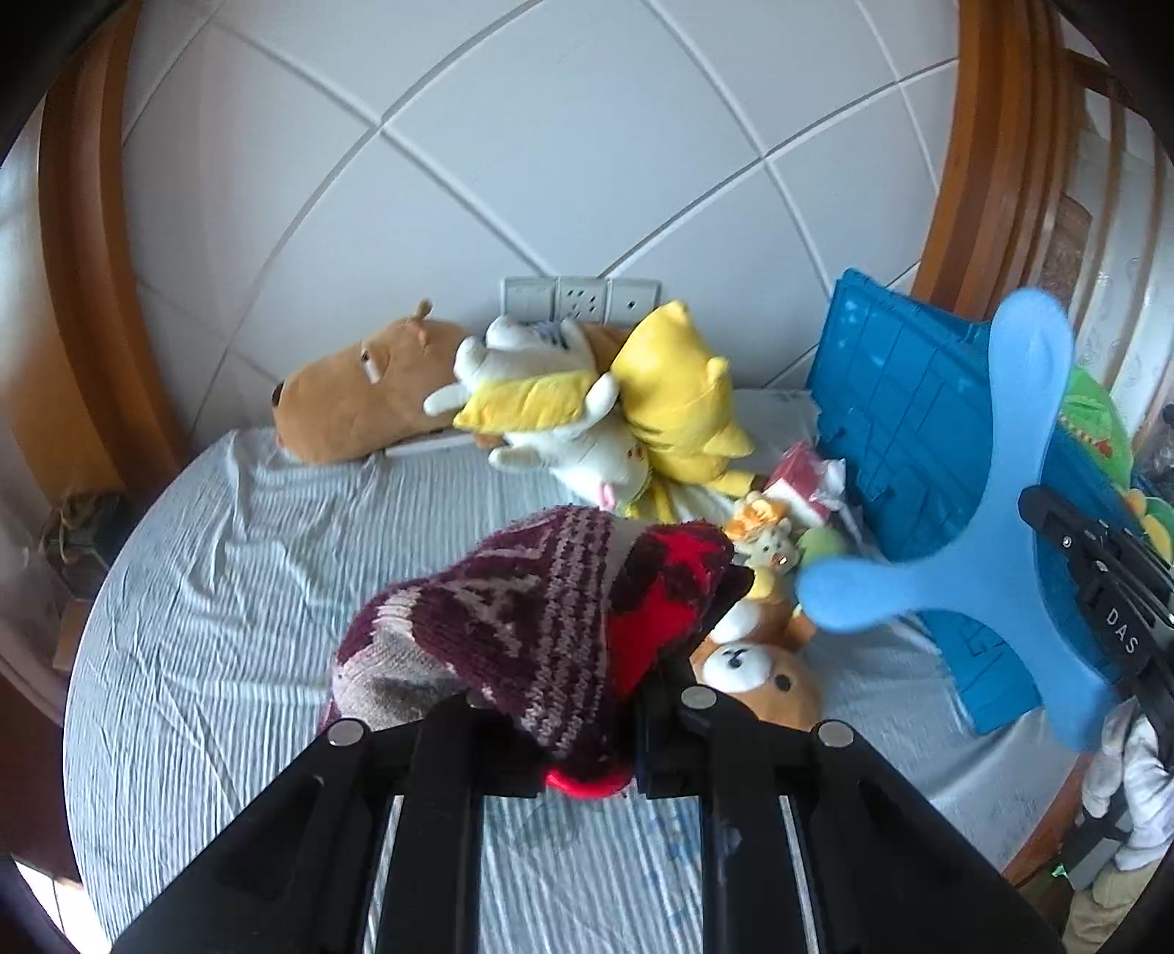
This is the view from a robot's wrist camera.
Operator: Width of the yellow plush at 674,389 please. Use millimeters. Just the number.
Robot: 106
Operator: Range to the blue crate? Use millimeters. Just the number.
Robot: 408
